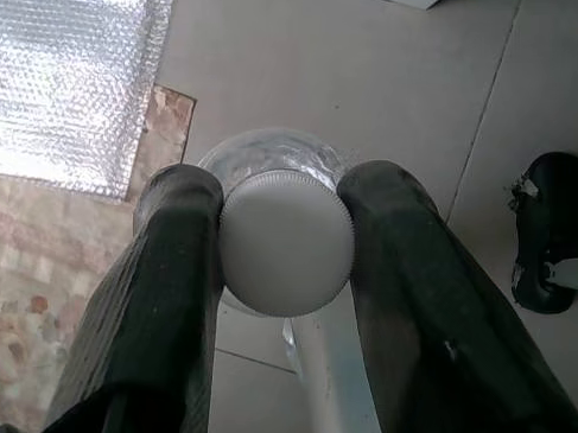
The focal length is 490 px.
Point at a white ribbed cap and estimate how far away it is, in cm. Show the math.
Location: (286, 229)
Endpoints: (286, 171), (286, 316)
Span in pixels = 316 − 171 = 145 px
Actual span ≈ 2.7 cm
Distance = focal length × actual span / span in pixels = 490 × 2.7 / 145 = 9.1 cm
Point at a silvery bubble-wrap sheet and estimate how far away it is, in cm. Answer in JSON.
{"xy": [36, 51], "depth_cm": 61.0}
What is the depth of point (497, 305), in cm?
6.2
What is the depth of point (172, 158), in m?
0.63
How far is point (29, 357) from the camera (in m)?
0.68
